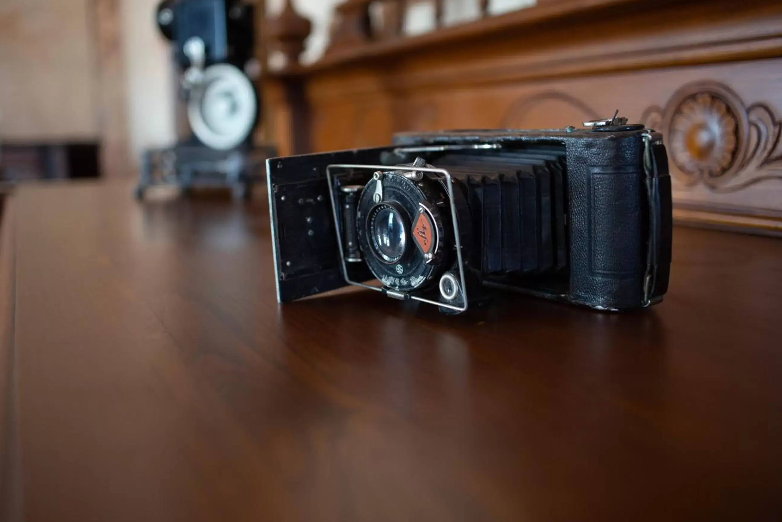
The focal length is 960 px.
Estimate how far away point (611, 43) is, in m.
0.614
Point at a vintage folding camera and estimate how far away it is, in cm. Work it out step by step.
Position in the image: (478, 219)
Opposite edges: (273, 222), (668, 212)
Apparent span = √((668 - 273)² + (222 - 212)²) = 395 px
Physical span ≈ 16.6 cm
Depth = focal length × physical span / apparent span = 960 × 16.6 / 395 = 40.3 cm
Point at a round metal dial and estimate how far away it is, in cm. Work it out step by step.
Position in the image: (404, 230)
Opposite edges: (395, 171), (412, 290)
Apparent span = √((412 - 395)² + (290 - 171)²) = 120 px
Physical span ≈ 5.0 cm
Depth = focal length × physical span / apparent span = 960 × 5.0 / 120 = 40.0 cm
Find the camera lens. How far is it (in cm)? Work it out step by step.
Position in the image: (387, 233)
Opposite edges: (384, 204), (391, 262)
Apparent span = √((391 - 384)² + (262 - 204)²) = 58 px
Physical span ≈ 2.5 cm
Depth = focal length × physical span / apparent span = 960 × 2.5 / 58 = 41.4 cm
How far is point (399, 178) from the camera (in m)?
0.395
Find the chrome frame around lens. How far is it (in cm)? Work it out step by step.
Position in the image: (454, 230)
Opposite edges: (341, 166), (466, 309)
Apparent span = √((466 - 341)² + (309 - 166)²) = 190 px
Physical span ≈ 8.0 cm
Depth = focal length × physical span / apparent span = 960 × 8.0 / 190 = 40.4 cm
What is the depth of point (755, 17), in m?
0.525
